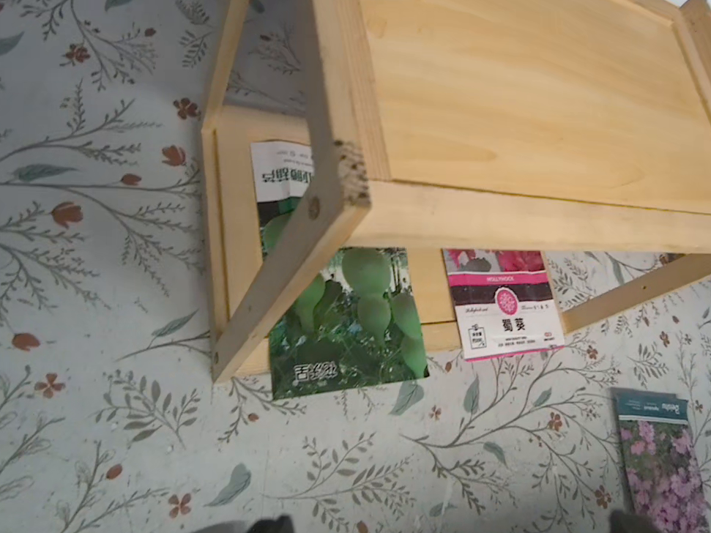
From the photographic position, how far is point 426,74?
0.19 m

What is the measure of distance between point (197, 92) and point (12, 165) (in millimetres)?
124

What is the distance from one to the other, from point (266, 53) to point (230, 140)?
113mm

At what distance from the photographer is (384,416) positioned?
364 mm

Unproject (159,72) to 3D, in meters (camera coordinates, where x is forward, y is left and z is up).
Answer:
(0.391, 0.137, 0.132)

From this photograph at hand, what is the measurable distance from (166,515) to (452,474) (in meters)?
0.19

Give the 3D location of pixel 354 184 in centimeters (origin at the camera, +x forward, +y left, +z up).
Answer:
(13.9, -0.1, 2.1)

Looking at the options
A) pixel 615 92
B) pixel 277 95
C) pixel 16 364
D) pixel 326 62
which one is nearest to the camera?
pixel 326 62

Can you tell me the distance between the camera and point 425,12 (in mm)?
205

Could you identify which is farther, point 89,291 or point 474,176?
point 89,291

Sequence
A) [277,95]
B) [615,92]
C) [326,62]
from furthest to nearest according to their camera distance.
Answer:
1. [277,95]
2. [615,92]
3. [326,62]

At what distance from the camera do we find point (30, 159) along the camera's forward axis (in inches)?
13.35

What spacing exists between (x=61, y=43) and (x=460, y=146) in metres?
0.31

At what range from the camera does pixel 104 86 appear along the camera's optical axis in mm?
373

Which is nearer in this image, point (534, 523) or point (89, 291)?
point (89, 291)

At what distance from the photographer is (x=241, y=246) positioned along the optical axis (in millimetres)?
344

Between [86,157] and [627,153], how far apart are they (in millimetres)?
328

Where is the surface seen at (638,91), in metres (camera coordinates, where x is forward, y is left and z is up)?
(0.260, -0.164, 0.095)

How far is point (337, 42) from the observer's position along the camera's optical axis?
0.16 m

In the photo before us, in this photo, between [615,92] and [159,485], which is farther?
[159,485]

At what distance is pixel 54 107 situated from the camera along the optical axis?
0.35 meters

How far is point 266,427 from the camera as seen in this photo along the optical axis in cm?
33.3

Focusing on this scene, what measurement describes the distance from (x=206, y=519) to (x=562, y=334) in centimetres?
30.3
